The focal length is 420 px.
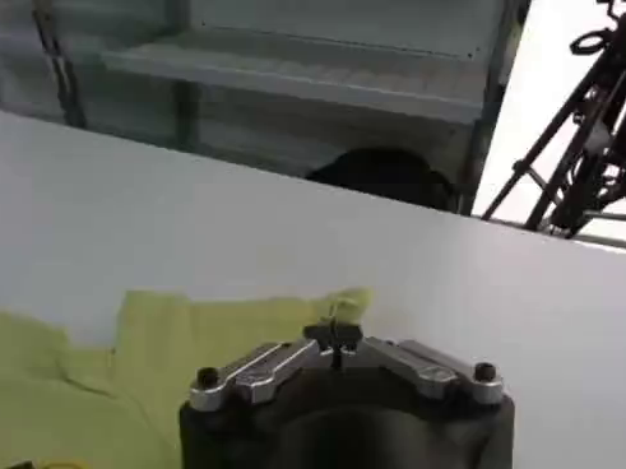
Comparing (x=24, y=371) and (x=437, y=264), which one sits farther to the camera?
(x=437, y=264)

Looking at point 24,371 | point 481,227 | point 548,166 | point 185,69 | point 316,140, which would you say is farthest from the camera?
point 316,140

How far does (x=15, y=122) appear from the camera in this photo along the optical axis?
484mm

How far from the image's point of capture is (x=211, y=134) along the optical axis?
1.433 meters

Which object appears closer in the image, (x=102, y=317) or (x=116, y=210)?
(x=102, y=317)

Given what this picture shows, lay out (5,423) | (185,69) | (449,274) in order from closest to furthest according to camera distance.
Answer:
(5,423)
(449,274)
(185,69)

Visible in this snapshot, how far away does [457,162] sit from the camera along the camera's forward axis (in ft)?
3.854

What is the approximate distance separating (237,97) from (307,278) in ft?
3.835

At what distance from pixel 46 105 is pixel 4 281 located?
1704 mm

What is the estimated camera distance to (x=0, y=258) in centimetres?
28.8

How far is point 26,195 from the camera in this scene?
1.170ft

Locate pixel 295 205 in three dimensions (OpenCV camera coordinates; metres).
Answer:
(-0.015, -0.024, 0.352)

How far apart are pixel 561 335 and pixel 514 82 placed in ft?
3.372

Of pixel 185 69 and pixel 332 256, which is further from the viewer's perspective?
pixel 185 69

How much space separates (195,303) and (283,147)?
1137 mm

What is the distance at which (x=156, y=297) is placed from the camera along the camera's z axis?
0.256 metres

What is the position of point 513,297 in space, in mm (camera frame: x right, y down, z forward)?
(130, 41, 270)

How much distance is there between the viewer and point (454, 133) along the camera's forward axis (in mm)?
1141

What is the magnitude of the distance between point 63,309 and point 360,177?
80.9 centimetres

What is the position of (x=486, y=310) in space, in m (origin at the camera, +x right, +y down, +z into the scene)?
(0.108, 0.047, 0.259)

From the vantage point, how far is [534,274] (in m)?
0.289

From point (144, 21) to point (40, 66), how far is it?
0.668 meters

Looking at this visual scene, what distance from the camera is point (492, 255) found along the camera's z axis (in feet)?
1.001
